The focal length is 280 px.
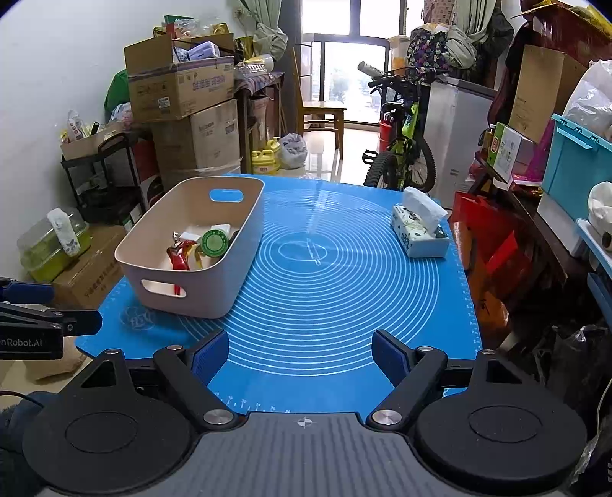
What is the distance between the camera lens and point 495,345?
0.797m

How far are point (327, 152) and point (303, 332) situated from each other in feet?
7.300

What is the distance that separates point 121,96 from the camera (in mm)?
1033

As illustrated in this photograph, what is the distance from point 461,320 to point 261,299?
349 mm

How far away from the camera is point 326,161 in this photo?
220.4cm

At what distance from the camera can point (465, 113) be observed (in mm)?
1218

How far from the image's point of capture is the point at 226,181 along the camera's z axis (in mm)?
579

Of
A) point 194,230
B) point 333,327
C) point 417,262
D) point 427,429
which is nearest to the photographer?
point 427,429

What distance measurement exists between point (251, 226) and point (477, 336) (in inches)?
17.01

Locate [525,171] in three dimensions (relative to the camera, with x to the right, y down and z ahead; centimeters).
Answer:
(84.8, -37.6, 81.5)

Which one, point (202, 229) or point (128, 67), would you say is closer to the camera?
point (202, 229)

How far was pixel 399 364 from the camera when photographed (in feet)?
0.331

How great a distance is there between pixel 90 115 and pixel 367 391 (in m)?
1.669

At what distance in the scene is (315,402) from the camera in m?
0.341

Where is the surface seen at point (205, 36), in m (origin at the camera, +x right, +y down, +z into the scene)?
(-0.497, -1.157, 1.004)

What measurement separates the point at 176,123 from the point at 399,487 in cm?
129.1

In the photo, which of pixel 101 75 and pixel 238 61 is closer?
pixel 101 75

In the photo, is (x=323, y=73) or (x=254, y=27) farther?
(x=323, y=73)

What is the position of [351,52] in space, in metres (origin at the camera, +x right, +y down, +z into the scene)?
(0.505, -2.422, 2.490)

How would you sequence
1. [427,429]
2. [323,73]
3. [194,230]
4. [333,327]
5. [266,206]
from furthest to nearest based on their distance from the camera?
[323,73] > [266,206] > [194,230] > [333,327] > [427,429]

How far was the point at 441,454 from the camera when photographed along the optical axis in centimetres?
4.2

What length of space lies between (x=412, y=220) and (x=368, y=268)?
0.502 feet

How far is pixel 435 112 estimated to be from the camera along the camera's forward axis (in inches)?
62.42
